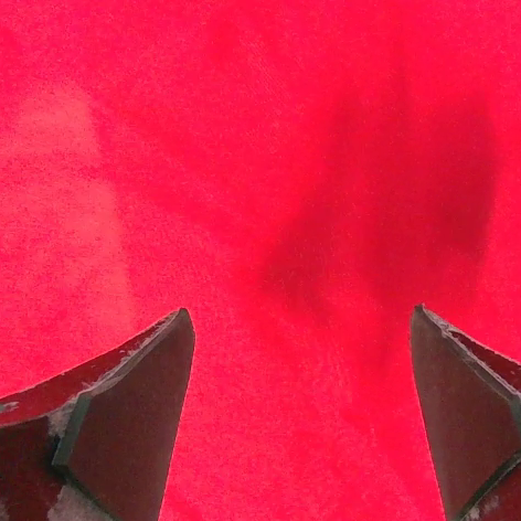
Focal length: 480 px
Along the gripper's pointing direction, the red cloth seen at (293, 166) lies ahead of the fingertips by 0.05 m.
